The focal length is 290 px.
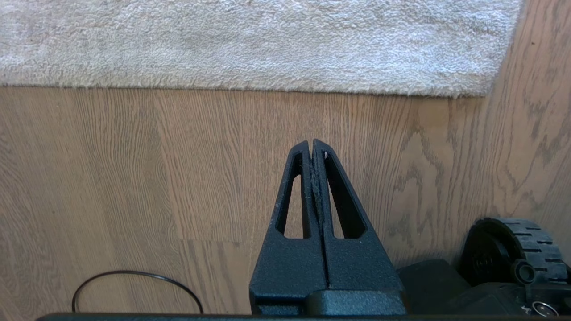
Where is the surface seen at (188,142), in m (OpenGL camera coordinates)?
(-0.153, 0.037, -0.460)

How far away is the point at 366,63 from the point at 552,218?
0.427 meters

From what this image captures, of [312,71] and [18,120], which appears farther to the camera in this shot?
[18,120]

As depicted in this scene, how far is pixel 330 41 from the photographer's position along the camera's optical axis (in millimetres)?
381

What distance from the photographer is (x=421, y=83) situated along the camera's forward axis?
384 mm

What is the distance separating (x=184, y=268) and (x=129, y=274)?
119 millimetres

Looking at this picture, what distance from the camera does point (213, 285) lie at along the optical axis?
58.6 cm

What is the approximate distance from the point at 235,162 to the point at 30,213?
1.346 feet

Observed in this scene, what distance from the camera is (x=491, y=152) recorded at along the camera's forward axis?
1.460 ft

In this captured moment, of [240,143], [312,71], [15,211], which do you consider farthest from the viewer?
[15,211]

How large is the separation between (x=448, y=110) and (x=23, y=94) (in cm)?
64.1

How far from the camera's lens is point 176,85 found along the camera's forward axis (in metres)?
0.416

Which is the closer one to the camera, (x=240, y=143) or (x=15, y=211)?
(x=240, y=143)

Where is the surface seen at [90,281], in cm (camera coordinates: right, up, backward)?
(-40.5, -24.2, -59.9)

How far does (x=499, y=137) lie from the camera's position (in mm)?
435

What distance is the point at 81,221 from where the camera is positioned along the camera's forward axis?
0.538m

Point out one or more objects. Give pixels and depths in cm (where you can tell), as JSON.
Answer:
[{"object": "thin black cable", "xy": [134, 272]}, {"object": "rug", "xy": [250, 44], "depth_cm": 38.7}, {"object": "wheel", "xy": [517, 250], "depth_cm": 40.0}]

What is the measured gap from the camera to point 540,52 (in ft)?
1.261
